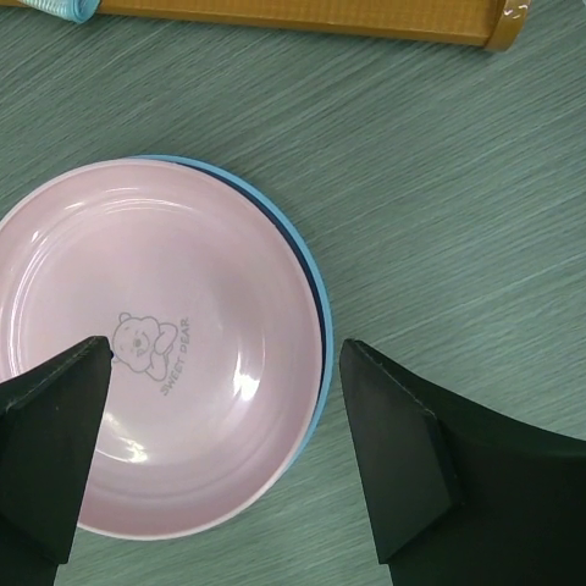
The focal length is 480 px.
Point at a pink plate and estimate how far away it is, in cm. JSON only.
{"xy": [147, 255], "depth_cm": 26.2}
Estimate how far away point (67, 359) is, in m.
0.12
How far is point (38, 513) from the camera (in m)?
0.10
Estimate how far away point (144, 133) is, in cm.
28.8
